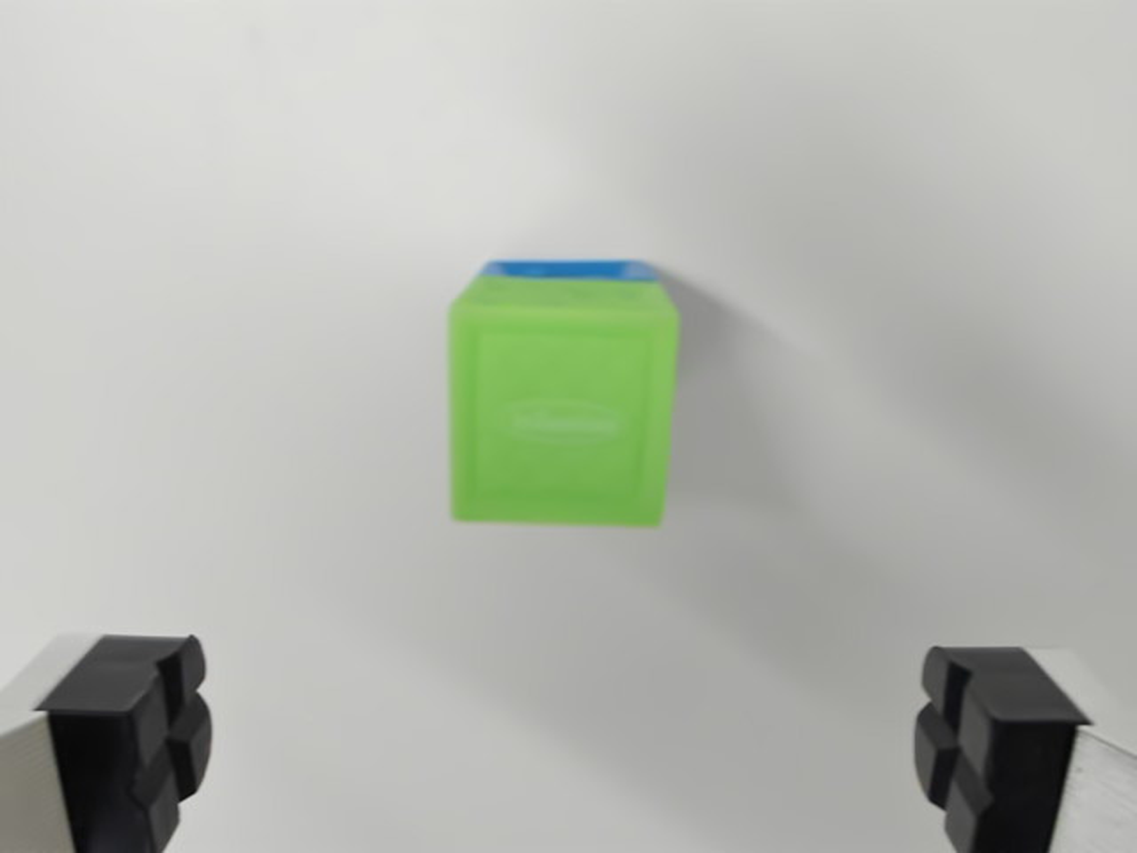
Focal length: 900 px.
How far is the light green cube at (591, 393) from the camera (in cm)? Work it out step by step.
True size: about 5.2 cm
Edge pixels: (452, 393), (672, 393)
Size in pixels = 672 - 452 = 220 px
Depth = focal length * true size / size in pixels = 900 * 5.2 / 220 = 21.3 cm
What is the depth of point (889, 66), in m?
0.29
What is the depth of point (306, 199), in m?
0.31
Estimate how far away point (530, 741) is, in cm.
36.6
